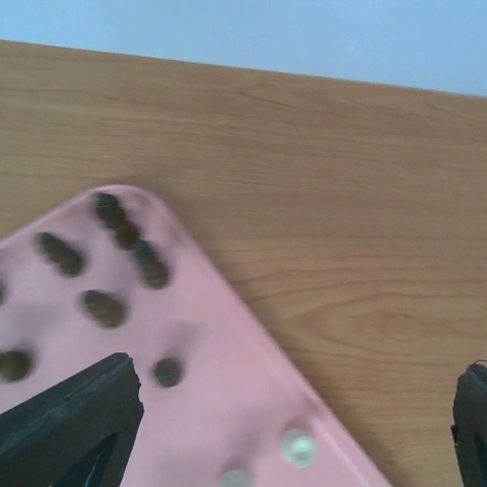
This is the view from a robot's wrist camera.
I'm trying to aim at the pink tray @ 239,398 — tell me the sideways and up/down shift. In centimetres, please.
3.4 cm left, 10.1 cm down.

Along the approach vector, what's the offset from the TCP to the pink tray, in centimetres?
8.9 cm.

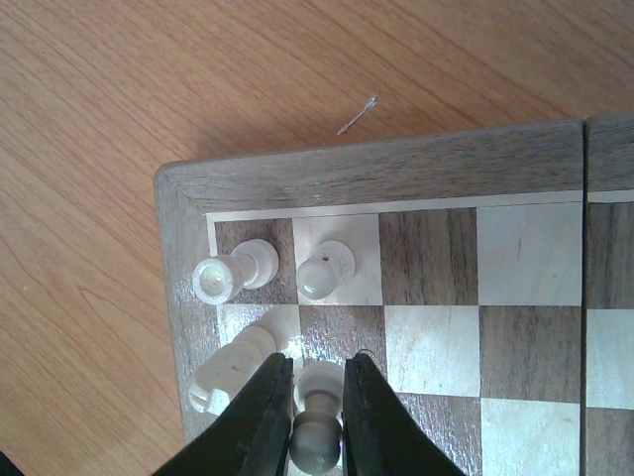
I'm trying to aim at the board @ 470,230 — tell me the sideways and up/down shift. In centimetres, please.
4.5 cm right, 2.2 cm up.

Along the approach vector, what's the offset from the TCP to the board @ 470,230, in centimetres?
3.7 cm.

